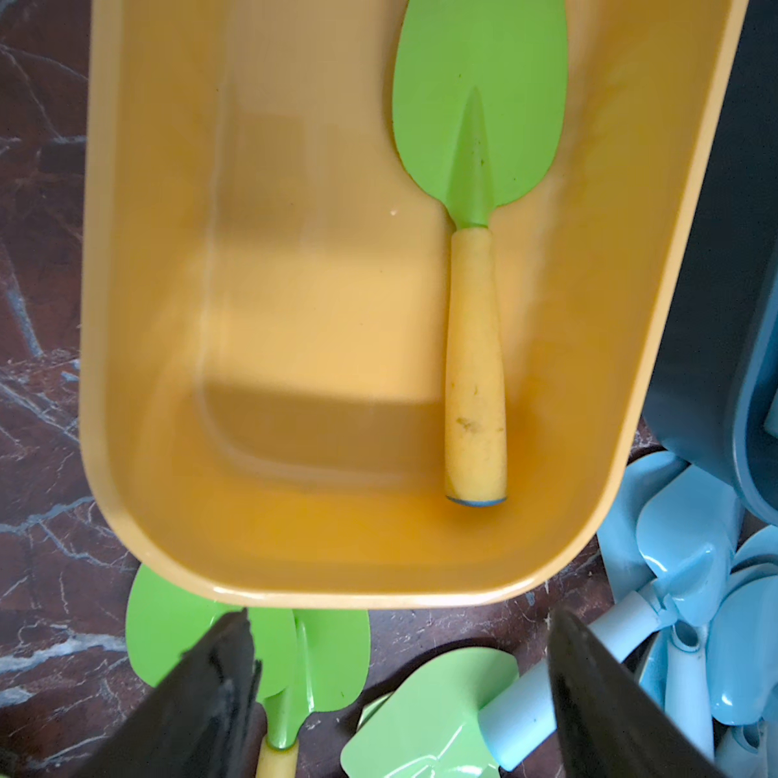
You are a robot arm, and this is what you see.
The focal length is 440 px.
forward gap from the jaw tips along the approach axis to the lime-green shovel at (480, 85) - 13.4 centimetres
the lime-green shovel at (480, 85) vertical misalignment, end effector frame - up 10.9 centimetres
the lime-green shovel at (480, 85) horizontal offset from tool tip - right 3.1 centimetres
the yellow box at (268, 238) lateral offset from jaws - left 5.0 centimetres
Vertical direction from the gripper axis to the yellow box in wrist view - up
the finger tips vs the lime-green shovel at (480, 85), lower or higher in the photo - lower
